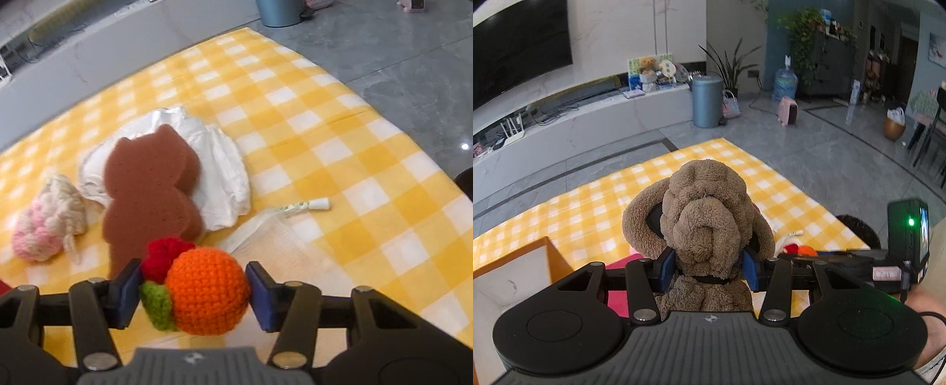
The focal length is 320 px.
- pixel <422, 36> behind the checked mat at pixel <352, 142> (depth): 84.4cm
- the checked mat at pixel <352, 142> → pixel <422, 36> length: 128.1cm
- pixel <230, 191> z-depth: 24.9cm
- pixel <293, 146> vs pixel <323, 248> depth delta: 7.2cm
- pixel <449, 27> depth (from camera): 114.1cm
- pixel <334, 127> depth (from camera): 29.8cm
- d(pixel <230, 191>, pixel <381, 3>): 175.4cm
